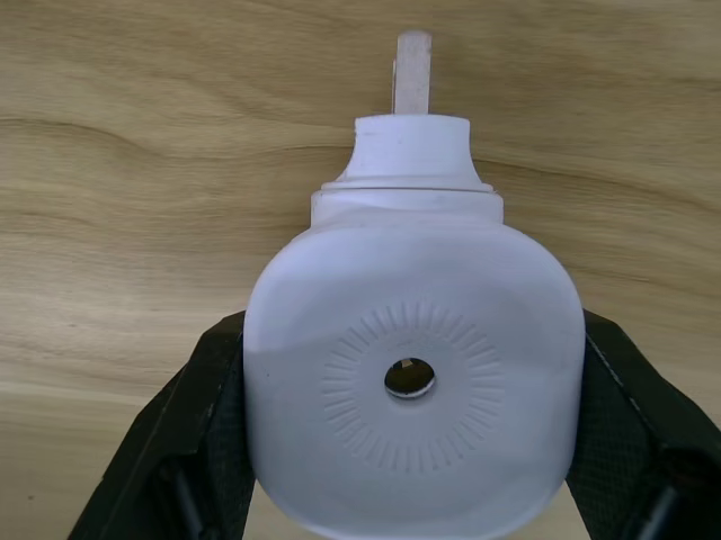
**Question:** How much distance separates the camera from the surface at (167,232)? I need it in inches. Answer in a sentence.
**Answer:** The surface at (167,232) lies at roughly 4.3 in from the camera.

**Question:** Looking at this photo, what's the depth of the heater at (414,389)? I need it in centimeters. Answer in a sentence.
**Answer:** The heater at (414,389) has a depth from the camera of 7.6 cm.

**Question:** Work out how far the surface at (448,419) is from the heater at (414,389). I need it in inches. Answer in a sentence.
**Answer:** The estimated distance from the heater at (414,389) to the surface at (448,419) is 0.3 in.

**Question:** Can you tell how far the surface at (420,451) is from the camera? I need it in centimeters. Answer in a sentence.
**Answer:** From the lens, the surface at (420,451) is about 7.3 cm away.

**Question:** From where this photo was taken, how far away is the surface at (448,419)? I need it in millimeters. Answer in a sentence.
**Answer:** The camera is separated from the surface at (448,419) by 73 mm.

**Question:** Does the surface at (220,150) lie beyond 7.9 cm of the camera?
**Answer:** yep

